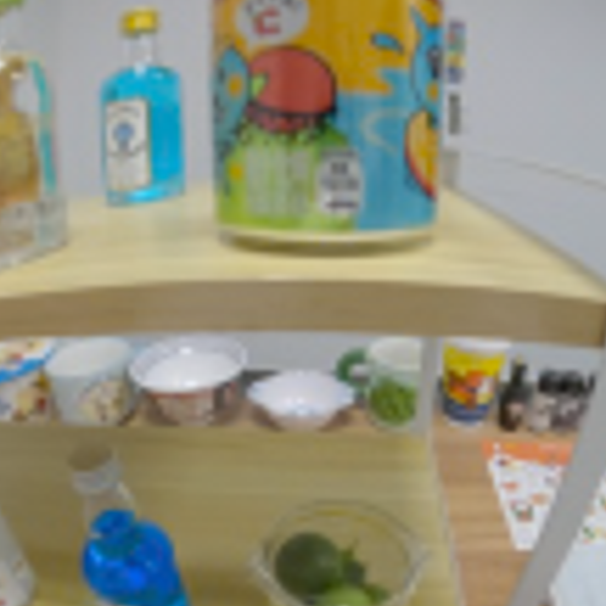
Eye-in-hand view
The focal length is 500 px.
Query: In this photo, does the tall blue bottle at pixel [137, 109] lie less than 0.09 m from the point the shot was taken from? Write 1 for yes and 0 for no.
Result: 0
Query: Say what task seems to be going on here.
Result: No clear action is visible, but the camera may be looking over the shelves to find or handle an item.
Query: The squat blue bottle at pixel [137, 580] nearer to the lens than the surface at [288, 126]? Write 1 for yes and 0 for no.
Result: 0
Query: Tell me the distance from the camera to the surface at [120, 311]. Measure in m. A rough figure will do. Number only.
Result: 0.09
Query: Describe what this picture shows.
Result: A light wooden shelf unit holds a colourful can, bottles with blue in them and a clear bowl of green items, with a row of cups and bowls behind.
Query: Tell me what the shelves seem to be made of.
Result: They seem to be made of light-coloured wood or a wood-look board.
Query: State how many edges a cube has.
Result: A cube has twelve edges.
